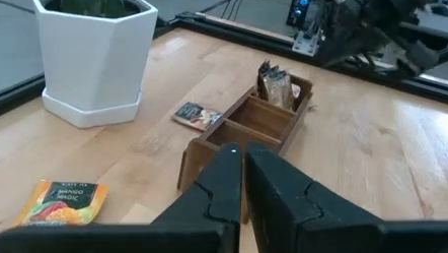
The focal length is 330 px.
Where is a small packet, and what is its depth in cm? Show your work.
Location: (66, 202)
Opposite edges: (28, 202), (102, 202)
Size in the image = 102 - 28 = 74 px
Actual size: about 6.3 cm
Distance = focal length * actual size / size in the image = 330 * 6.3 / 74 = 28.1 cm
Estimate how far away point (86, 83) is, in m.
0.366
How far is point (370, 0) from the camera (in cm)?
38.5
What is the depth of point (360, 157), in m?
0.442
